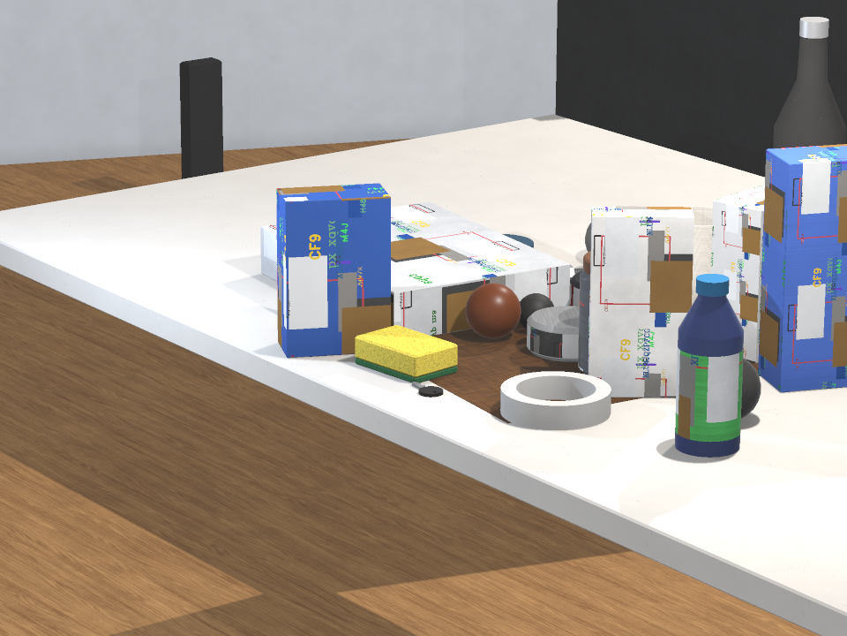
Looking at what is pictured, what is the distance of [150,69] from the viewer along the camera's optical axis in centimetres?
645.7

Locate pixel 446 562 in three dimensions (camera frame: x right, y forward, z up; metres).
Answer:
(0.032, 4.340, -0.334)

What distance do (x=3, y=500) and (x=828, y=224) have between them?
6.087 ft

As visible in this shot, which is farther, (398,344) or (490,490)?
(490,490)

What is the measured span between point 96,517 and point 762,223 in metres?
1.638

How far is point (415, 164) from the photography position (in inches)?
154.54

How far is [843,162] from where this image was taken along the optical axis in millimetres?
3021

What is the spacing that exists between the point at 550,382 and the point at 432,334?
0.233m

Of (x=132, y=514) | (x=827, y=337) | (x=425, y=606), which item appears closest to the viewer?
(x=827, y=337)

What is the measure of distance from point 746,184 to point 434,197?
385 mm

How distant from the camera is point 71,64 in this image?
21.026 ft

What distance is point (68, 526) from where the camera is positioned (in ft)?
14.643

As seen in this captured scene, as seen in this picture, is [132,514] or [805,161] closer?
[805,161]

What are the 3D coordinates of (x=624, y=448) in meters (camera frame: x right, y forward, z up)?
(0.185, 2.919, -0.120)

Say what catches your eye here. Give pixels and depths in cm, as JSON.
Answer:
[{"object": "box", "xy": [639, 296], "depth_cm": 302.8}, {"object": "key", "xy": [428, 390], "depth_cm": 306.6}]

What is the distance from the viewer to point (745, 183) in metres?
3.845

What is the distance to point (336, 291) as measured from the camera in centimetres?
316.3

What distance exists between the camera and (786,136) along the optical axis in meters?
3.307
